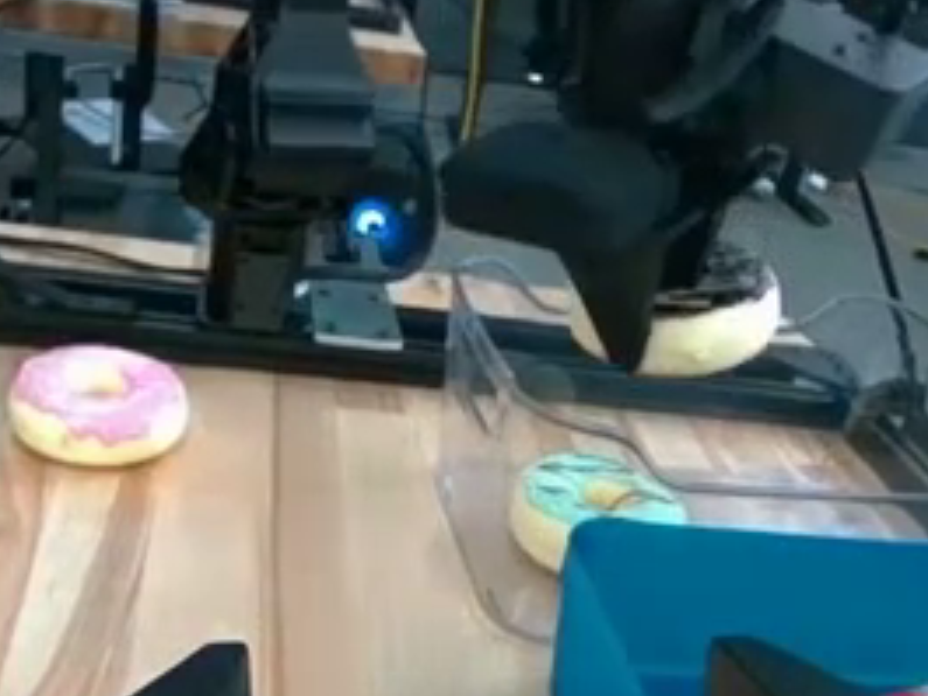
Input: Planning a pinch grasp: is the pink doughnut located at column 96, row 400 narrower than the 11 cm finger gap?
Output: Yep.
Input: Which one is deeper in the image, the container located at column 758, row 466 or the pink doughnut located at column 96, row 400? Reply in plain English.
Output: the container
Input: What distance separates the mint-iced donut located at column 579, row 484 from the camera, in cm? Reply in plain English.
Output: Approximately 46.9 cm.
